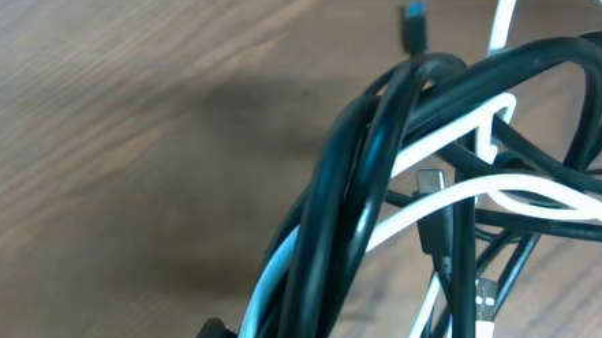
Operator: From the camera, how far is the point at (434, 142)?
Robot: about 9.4 centimetres
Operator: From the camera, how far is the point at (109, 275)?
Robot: about 28.0 centimetres
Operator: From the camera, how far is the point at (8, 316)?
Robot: about 26.9 centimetres
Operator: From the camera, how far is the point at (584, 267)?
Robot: about 28.6 centimetres
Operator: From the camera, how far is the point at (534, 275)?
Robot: about 28.4 centimetres
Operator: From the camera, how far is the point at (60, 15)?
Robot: about 35.8 centimetres
